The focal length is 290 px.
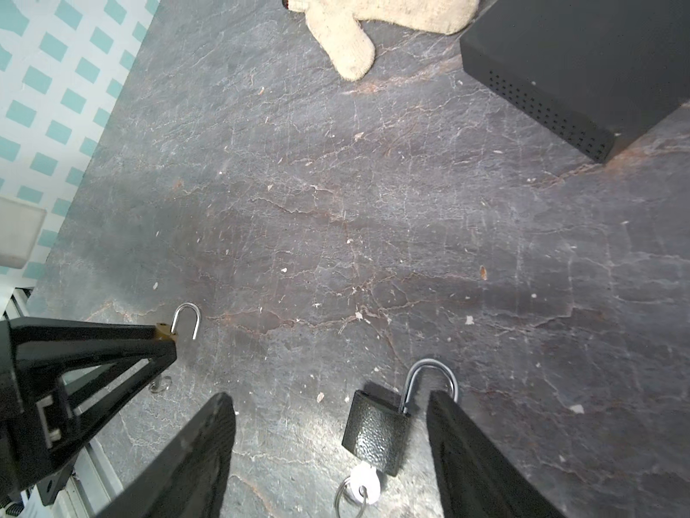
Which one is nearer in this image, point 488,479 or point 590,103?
point 488,479

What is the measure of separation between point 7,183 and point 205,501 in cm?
68.3

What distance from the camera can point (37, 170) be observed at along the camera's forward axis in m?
0.485

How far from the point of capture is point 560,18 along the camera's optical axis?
0.148 m

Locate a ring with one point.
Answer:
(345, 497)

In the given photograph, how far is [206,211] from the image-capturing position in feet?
0.947

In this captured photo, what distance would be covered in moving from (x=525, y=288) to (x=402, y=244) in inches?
2.69

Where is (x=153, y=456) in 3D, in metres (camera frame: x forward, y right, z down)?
(0.243, -0.163, 0.157)

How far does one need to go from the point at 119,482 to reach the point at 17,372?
0.616 ft

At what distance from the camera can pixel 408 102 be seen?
8.16 inches

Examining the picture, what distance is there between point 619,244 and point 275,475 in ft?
0.736

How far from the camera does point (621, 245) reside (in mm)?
139

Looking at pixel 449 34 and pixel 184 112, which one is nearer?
pixel 449 34

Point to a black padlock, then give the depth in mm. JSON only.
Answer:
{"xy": [375, 432], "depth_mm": 157}

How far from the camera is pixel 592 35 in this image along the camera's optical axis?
139mm

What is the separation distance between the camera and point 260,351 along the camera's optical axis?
0.218 m

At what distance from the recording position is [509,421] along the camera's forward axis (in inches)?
5.64

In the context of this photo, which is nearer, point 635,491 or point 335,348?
point 635,491

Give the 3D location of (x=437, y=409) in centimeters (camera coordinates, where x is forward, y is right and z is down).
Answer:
(9.1, 2.8, 4.2)
